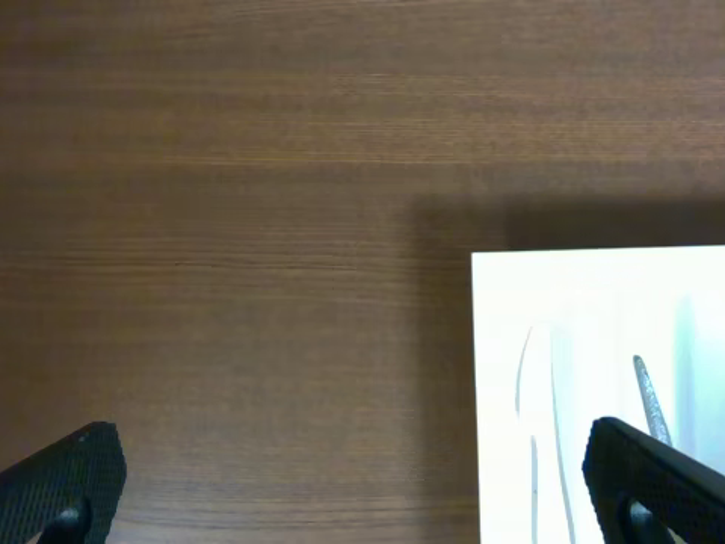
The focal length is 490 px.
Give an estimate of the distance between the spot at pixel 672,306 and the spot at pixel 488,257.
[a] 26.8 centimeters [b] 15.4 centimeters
b
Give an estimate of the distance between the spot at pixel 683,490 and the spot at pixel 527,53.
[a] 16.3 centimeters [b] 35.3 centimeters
b
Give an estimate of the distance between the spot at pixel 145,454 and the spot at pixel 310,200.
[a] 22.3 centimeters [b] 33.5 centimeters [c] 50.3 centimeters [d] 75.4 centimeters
a
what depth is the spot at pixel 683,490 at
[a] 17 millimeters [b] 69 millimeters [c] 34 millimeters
b
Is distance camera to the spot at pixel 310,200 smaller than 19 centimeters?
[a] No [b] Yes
a
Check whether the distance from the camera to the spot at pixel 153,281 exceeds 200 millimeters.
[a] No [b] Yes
b
